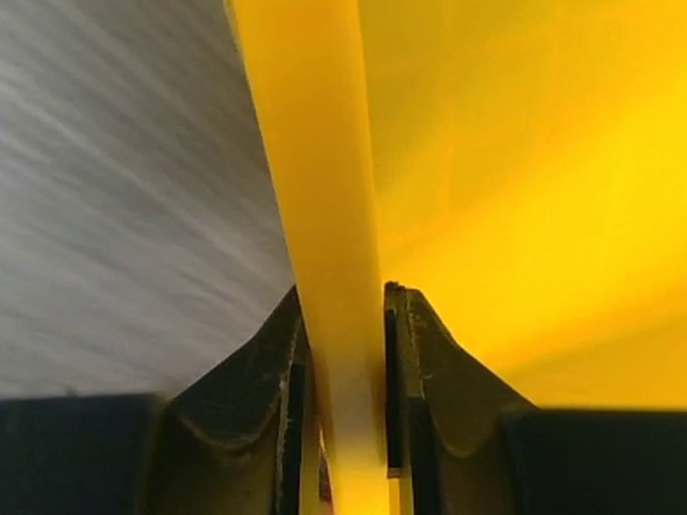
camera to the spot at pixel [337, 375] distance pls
I'd say 4.3 inches.
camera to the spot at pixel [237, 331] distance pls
I'd say 7.6 inches.
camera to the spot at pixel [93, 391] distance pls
I'd say 7.4 inches.
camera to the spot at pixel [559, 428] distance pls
I'd say 1.3 inches.
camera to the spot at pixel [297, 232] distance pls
I'd say 3.5 inches.
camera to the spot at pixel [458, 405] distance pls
I'd say 3.2 inches.
